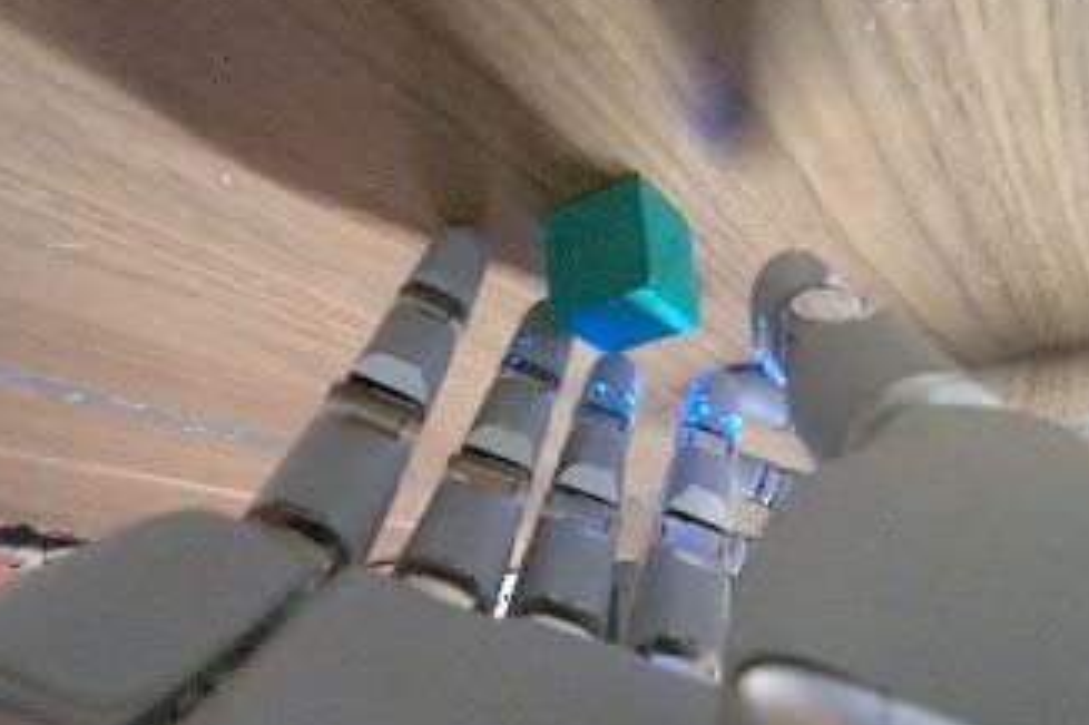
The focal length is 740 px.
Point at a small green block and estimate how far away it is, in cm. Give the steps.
Location: (619, 252)
Edges: (549, 285), (690, 246)
Size in pixels = sqrt((690 - 549)**2 + (285 - 246)**2) = 146 px
Physical size ~ 3.4 cm
Distance from the camera = focal length * physical size / size in pixels = 740 * 3.4 / 146 = 17.2 cm
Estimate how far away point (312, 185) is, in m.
0.16
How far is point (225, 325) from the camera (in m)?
0.22
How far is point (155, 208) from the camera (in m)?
0.17
